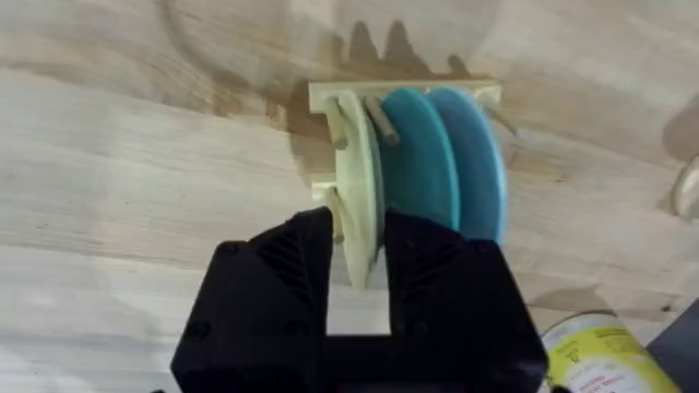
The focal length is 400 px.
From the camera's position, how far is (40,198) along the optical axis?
0.896ft

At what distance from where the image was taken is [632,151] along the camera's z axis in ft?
1.072

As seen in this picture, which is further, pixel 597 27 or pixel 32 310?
pixel 32 310

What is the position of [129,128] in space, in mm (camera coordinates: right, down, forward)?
(-144, -40, 256)

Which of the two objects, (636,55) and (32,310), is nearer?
(636,55)

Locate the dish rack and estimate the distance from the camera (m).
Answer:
(328,98), 0.249 m

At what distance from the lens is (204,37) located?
0.232m

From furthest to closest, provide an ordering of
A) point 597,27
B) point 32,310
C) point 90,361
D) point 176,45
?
1. point 90,361
2. point 32,310
3. point 597,27
4. point 176,45

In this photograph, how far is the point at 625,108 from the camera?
0.302 metres

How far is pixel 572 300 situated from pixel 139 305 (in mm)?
429

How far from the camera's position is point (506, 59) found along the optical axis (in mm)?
267

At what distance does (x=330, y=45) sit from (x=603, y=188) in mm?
266

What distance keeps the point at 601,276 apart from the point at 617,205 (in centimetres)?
9.6

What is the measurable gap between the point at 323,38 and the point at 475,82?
104 mm

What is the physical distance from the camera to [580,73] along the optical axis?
28.1 centimetres

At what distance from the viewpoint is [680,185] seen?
1.151 feet

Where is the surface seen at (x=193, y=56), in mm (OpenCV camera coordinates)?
(-95, -80, 237)

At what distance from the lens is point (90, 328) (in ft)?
1.137
